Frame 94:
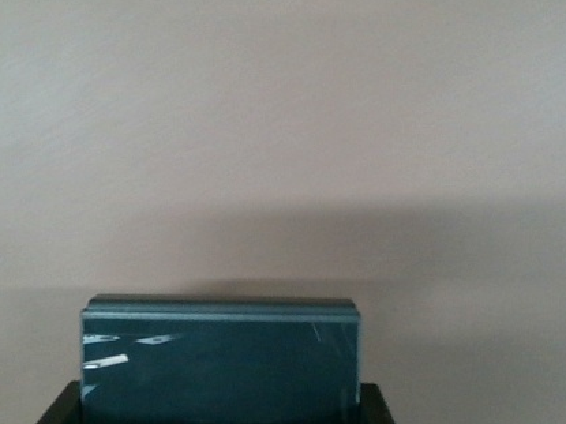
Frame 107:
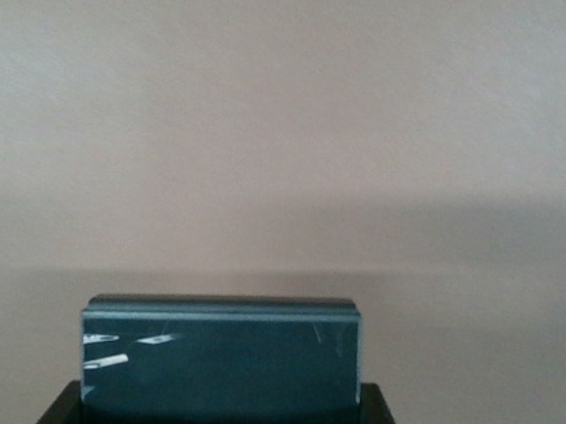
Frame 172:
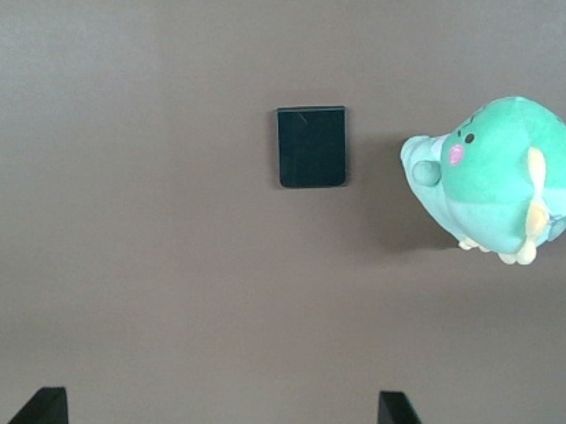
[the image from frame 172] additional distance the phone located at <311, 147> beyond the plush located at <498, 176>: 16.5 cm
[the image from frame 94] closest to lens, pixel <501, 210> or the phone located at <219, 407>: the phone located at <219, 407>
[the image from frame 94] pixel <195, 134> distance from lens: 19.8 cm
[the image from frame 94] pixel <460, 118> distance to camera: 20.5 cm
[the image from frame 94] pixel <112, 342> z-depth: 13.6 cm
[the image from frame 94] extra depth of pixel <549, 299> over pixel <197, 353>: 7.6 cm
